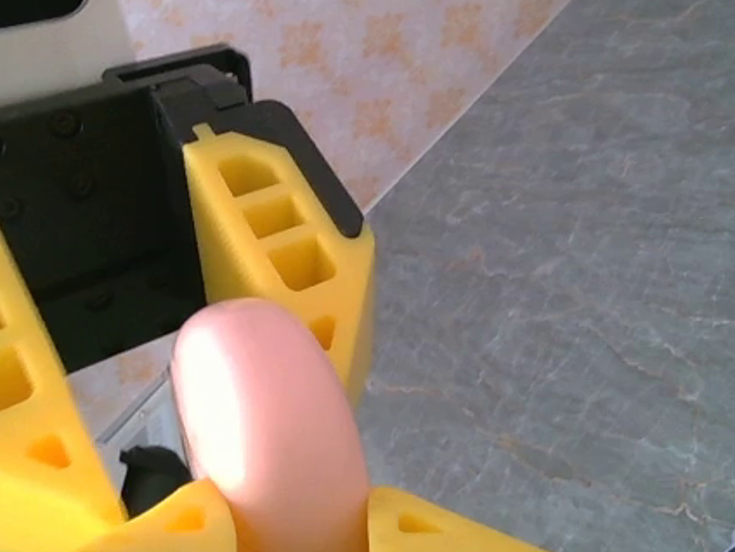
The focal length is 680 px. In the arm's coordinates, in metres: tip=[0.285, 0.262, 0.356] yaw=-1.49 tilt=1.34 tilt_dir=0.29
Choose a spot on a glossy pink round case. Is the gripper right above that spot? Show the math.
Glossy pink round case: at (267, 429)
Where the gripper would land: (311, 522)
Offset right in the picture ≈ 0.007 m, ignoring height (the point only appears left of the landing spot because of the viewpoint)
Offset up in the picture ≈ 0.003 m
Picture right, in the arm's axes = (cos(yaw), sin(yaw)) = (cos(-1.49), sin(-1.49)) = (0.081, -0.997)
Picture up, in the arm's axes = (-sin(yaw), cos(yaw)) = (0.997, 0.081)
Move = offset right * picture right + offset up * picture up = 0.007 * (0.081, -0.997) + 0.003 * (0.997, 0.081) = (0.004, -0.007) m
Target = tip + move = (0.285, 0.262) + (0.004, -0.007) = (0.289, 0.255) m
Length of the move = sqrt(0.004^2 + (-0.007)^2) = 0.008 m
Lined up (within 0.02 m)? 0.008 < 0.02, so yes
